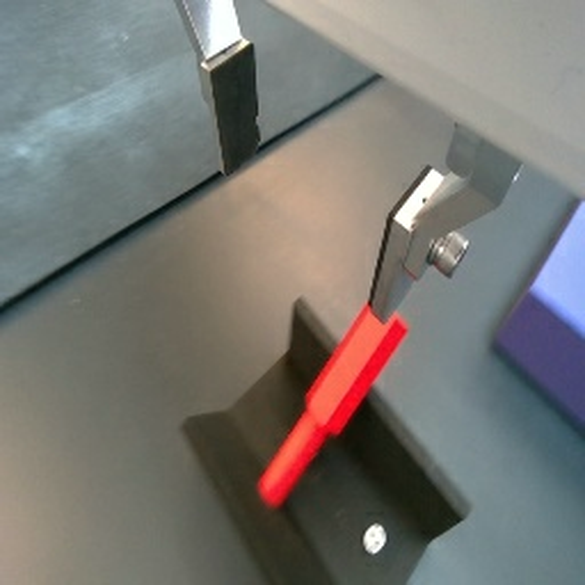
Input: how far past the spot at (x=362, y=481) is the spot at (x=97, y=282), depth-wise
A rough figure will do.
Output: 0.06m
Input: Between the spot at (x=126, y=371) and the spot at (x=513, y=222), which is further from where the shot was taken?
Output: The spot at (x=513, y=222)
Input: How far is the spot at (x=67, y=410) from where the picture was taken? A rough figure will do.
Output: 0.22m
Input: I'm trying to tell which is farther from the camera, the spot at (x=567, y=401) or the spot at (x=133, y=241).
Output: The spot at (x=133, y=241)
